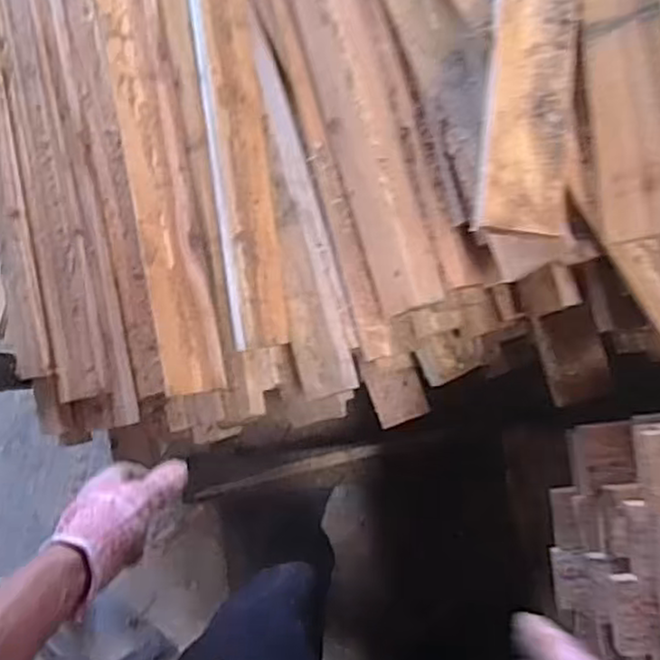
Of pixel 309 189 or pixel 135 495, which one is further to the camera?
pixel 309 189

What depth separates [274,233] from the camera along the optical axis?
2.487 feet

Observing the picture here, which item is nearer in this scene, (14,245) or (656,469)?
(656,469)

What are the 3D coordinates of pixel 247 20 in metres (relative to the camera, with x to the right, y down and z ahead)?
(-0.090, -0.330, 0.761)

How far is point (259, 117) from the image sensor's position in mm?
756

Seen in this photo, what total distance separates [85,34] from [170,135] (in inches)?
5.85

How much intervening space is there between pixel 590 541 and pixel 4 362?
0.630 m

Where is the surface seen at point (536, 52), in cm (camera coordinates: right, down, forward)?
(16.2, -21.8, 56.8)

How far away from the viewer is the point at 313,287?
737mm

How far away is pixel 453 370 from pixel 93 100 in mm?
490

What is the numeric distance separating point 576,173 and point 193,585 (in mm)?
980

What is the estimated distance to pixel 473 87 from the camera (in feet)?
2.087

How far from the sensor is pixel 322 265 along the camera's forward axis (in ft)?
2.429

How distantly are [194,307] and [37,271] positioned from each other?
0.580 ft

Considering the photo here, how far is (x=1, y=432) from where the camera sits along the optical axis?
50.43 inches

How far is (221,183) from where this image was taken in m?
0.720

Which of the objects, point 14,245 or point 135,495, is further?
point 14,245

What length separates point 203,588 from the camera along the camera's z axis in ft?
4.082

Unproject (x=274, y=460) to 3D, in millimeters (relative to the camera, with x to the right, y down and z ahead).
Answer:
(-95, 221, 1185)

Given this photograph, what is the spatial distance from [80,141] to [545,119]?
0.481m

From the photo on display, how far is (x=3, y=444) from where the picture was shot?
127.9 cm
